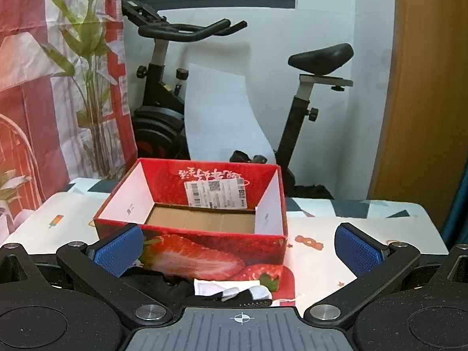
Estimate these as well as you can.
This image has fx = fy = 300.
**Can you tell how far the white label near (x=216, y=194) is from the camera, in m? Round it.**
0.65 meters

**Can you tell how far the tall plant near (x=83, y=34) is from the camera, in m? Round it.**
0.76 meters

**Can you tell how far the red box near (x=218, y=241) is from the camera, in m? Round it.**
0.42 meters

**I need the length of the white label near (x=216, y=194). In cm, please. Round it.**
13 centimeters

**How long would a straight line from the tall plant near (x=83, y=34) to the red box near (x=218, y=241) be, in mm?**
736 millimeters

